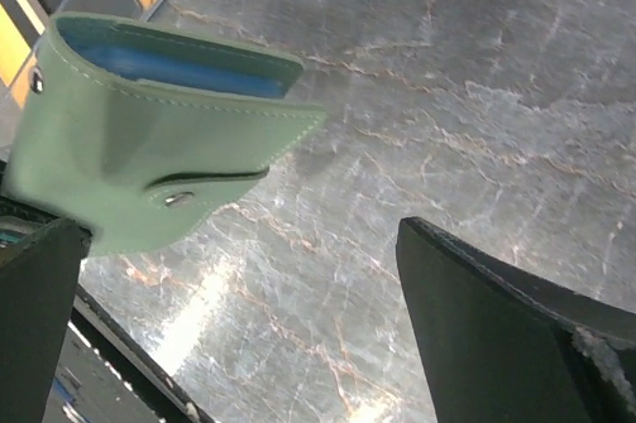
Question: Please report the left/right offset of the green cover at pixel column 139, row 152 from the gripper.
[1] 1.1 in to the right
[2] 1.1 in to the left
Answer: [2]

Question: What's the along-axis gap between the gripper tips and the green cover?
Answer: 0.6 in

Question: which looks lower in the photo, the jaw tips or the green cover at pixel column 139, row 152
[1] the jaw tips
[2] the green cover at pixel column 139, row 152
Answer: [1]

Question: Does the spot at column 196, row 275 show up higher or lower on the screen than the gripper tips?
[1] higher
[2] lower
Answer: [2]

